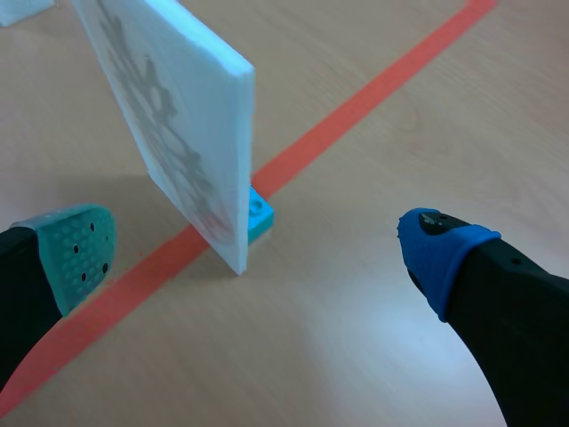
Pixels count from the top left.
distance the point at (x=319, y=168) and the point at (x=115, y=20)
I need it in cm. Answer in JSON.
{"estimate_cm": 16}

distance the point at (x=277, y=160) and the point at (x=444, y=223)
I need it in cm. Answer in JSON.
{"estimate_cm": 16}

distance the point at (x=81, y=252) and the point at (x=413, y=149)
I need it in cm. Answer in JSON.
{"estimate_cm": 23}

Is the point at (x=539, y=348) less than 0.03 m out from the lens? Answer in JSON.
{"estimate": false}

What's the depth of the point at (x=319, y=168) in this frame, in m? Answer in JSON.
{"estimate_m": 0.24}

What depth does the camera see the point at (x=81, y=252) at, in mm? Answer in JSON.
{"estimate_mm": 95}

